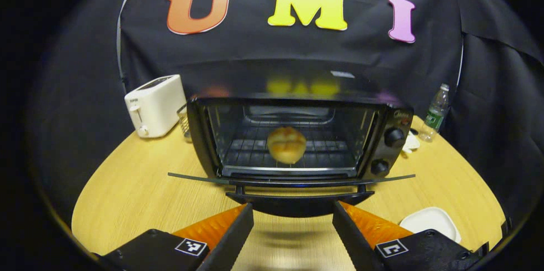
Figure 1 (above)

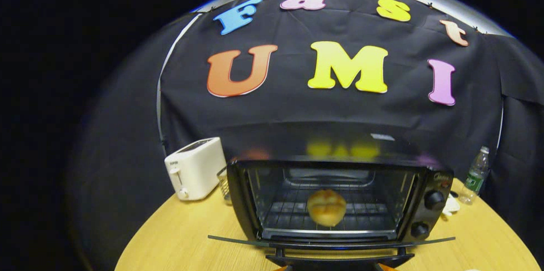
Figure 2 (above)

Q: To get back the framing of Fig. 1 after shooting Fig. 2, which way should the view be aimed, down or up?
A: down
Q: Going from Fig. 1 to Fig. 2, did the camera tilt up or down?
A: up
